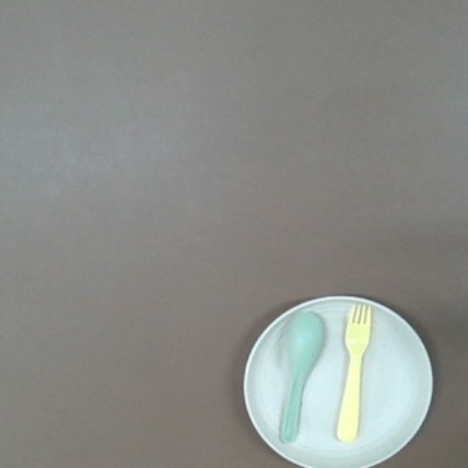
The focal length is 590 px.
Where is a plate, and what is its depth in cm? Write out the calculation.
Location: (398, 370)
Edge pixels: (244, 384), (432, 384)
Apparent size = 432 - 244 = 188 px
True size ≈ 20.4 cm
Distance from the camera = focal length * true size / apparent size = 590 * 20.4 / 188 = 64.0 cm
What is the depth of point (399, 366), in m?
0.64
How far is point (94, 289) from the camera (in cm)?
63.0
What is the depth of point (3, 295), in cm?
63.4
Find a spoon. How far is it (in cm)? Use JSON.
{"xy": [307, 330], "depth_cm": 61.6}
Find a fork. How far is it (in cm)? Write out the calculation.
Location: (360, 318)
Edge pixels: (345, 441), (361, 304)
Apparent size = sqrt((361 - 345)^2 + (441 - 304)^2) = 138 px
True size ≈ 15.7 cm
Distance from the camera = focal length * true size / apparent size = 590 * 15.7 / 138 = 67.1 cm
